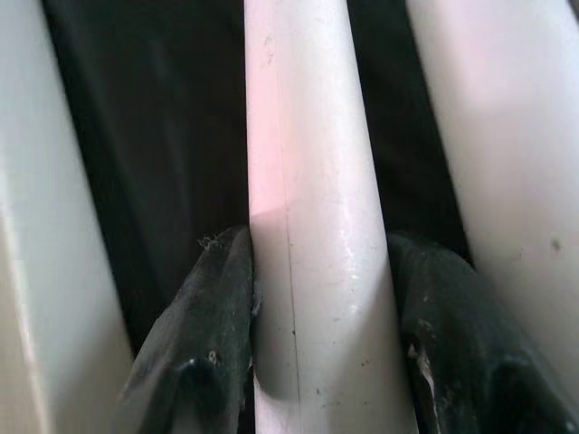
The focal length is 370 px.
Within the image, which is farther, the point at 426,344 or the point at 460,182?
the point at 460,182

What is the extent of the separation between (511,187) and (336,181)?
3.8 cm

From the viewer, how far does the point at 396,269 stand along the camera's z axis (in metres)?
0.079

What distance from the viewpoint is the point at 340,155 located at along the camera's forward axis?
0.271 feet

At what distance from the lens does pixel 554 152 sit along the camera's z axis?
0.074 m

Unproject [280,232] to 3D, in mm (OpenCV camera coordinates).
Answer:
(-2, 4, 81)

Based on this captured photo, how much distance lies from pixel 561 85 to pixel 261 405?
0.298ft

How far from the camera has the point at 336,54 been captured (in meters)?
0.092

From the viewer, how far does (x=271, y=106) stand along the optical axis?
0.296 feet

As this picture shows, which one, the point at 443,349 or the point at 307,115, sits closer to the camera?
the point at 443,349

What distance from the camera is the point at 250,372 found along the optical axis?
0.079 m

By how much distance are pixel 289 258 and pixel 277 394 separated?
2.7cm

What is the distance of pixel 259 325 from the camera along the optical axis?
8.0 cm

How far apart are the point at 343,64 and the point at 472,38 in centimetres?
3.2

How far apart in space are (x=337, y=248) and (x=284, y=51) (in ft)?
0.170

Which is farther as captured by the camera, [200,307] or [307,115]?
[307,115]

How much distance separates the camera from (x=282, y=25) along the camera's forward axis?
9.4cm

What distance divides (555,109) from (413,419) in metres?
0.069

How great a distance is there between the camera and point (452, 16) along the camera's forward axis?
0.092 metres

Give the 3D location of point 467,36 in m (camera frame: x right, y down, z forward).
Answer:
(0.044, -0.044, 0.090)

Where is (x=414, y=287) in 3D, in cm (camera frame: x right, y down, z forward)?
(2.4, 1.4, 6.9)
